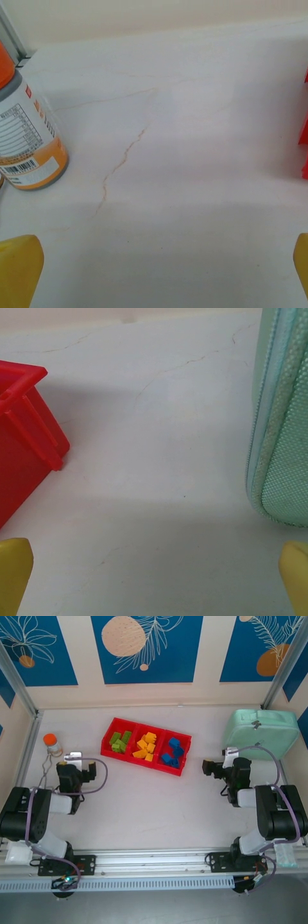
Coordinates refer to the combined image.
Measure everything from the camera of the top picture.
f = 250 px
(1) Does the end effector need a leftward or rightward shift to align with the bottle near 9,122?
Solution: It's left for the bottle near 9,122.
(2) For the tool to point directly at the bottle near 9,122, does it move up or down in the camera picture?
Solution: Needs to go up.
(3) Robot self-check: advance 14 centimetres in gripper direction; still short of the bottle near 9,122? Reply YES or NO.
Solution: NO.
